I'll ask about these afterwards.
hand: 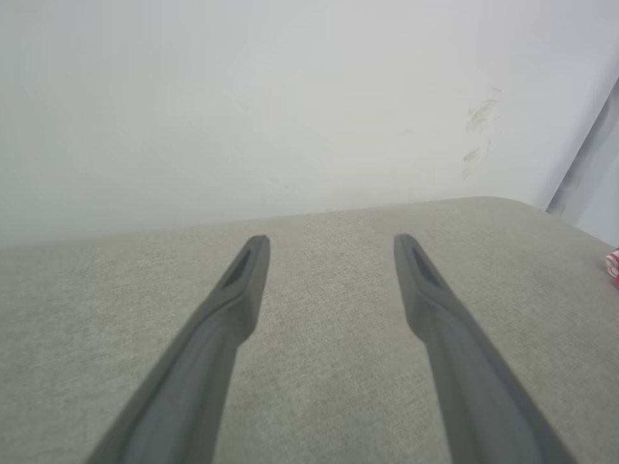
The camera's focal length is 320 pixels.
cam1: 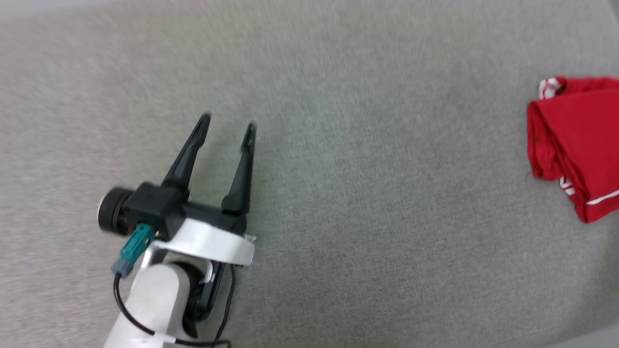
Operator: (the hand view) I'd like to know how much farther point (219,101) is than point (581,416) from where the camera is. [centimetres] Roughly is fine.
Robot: Approx. 24 centimeters
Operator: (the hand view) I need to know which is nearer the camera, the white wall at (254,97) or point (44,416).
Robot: Point (44,416)
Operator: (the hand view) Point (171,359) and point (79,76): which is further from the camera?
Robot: Point (79,76)
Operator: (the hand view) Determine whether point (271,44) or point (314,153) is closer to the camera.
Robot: Point (271,44)
